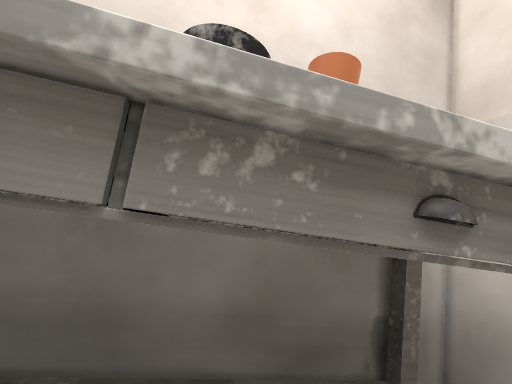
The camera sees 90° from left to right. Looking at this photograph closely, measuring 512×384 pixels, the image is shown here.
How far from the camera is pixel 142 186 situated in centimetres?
27.3

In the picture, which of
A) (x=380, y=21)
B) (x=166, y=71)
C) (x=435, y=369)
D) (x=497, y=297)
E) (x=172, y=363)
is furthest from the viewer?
(x=380, y=21)

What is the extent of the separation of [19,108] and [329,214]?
35.1cm

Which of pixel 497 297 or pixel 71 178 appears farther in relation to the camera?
pixel 497 297

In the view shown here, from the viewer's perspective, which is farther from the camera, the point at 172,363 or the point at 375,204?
the point at 172,363

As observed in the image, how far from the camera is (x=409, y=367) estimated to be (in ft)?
2.876

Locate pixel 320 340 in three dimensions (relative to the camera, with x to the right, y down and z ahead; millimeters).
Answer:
(232, 535, 924)

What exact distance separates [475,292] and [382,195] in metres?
0.980

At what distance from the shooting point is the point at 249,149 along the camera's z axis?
30.6 cm

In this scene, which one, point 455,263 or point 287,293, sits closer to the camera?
point 455,263

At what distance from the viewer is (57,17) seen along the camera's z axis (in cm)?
22.0

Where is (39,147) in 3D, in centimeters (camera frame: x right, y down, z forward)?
(-21.5, -4.4, 25.5)

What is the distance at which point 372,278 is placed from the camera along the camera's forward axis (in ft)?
3.285

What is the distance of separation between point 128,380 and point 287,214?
2.470 feet

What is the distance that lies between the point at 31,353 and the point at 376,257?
45.82 inches

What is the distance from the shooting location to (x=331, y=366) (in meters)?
0.923

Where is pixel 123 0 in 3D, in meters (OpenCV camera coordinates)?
(-0.462, -0.668, 0.895)

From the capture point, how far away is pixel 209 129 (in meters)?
0.297

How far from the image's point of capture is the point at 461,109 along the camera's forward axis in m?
1.146

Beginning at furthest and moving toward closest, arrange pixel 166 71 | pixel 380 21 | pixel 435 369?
1. pixel 380 21
2. pixel 435 369
3. pixel 166 71

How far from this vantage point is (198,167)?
28.9 centimetres

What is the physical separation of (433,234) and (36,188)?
0.475m

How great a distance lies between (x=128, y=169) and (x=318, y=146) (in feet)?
0.749
